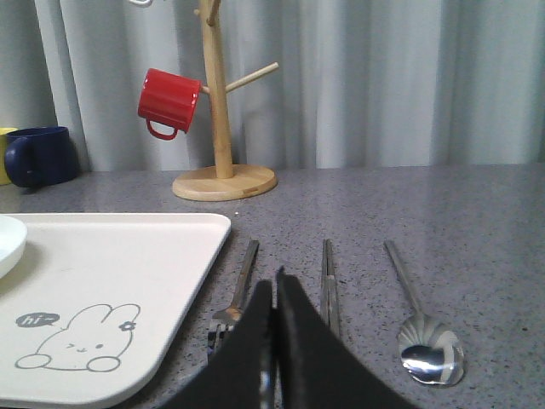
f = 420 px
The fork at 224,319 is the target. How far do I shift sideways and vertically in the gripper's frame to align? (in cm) You'd move 3.3 cm left and 9.6 cm down.
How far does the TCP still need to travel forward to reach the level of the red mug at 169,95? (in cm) It's 42.8 cm.
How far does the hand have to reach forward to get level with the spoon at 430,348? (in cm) 10.4 cm from the fingertips.
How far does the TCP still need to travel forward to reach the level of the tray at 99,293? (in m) Something like 0.191 m.
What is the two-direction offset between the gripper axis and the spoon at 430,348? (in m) It's 0.091 m right and 0.102 m down.
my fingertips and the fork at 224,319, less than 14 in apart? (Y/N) Y
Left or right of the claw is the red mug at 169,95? Confirmed: left.
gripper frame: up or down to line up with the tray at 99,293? It's down.
